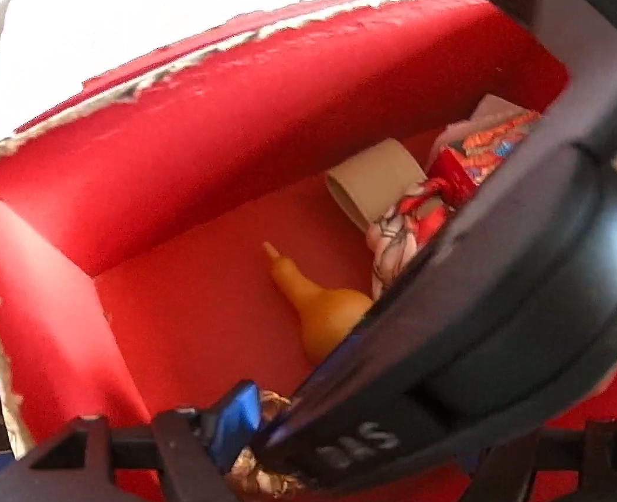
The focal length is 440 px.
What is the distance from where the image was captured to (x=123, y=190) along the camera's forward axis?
0.169 m

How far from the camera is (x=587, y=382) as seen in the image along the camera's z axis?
4.9 cm

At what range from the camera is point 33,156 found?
0.394 feet

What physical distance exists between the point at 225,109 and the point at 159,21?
0.718 feet

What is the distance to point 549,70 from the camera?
226 mm

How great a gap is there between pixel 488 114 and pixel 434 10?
114 millimetres

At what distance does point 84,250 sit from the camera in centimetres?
19.3

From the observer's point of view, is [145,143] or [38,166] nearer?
[38,166]

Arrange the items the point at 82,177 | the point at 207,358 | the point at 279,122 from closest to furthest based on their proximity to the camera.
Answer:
the point at 82,177
the point at 279,122
the point at 207,358

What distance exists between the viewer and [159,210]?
19.9 cm

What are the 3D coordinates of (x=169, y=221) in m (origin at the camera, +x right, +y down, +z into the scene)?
(-0.071, -0.015, 0.215)

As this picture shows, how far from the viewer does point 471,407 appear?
6.1 cm

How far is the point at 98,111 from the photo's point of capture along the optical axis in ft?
0.400

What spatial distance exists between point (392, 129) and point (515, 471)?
205mm

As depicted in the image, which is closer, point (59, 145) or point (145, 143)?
point (59, 145)

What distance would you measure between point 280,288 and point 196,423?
0.132 meters

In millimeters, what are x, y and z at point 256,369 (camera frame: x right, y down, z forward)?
(-27, 60, 218)
